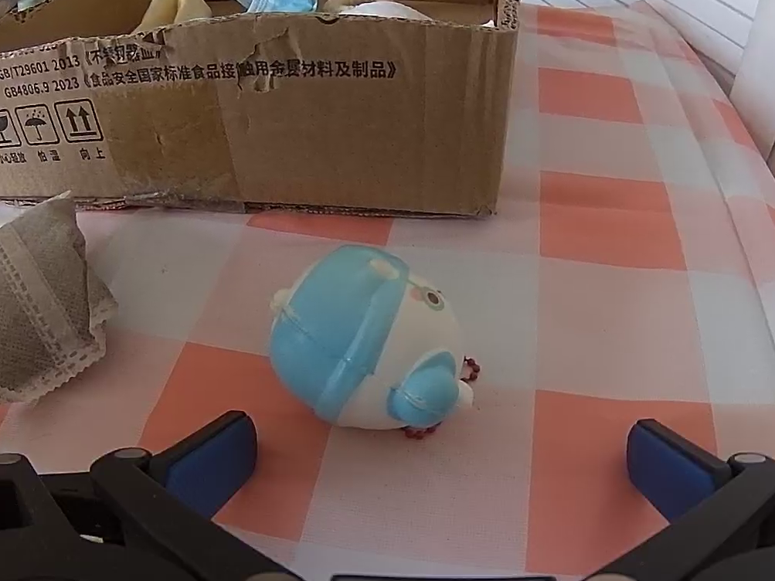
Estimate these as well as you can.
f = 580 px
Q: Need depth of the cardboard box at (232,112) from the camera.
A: It's 7.2 in away.
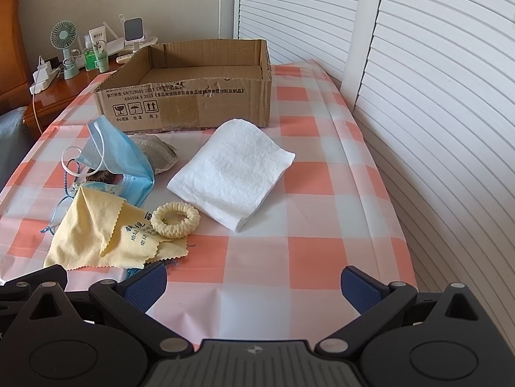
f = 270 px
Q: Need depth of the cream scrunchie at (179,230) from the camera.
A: It's 9.7 in away.
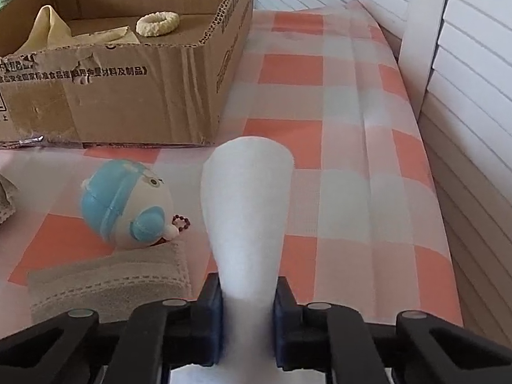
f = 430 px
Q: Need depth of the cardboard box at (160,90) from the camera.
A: It's 10.3 in away.
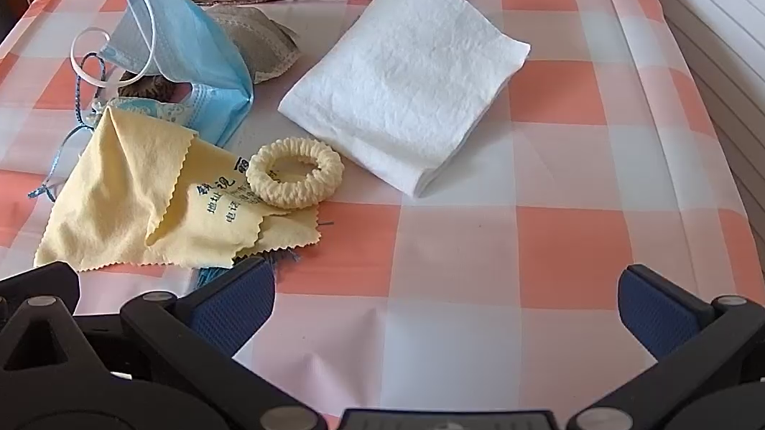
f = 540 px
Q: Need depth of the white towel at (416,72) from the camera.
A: It's 11.4 in away.
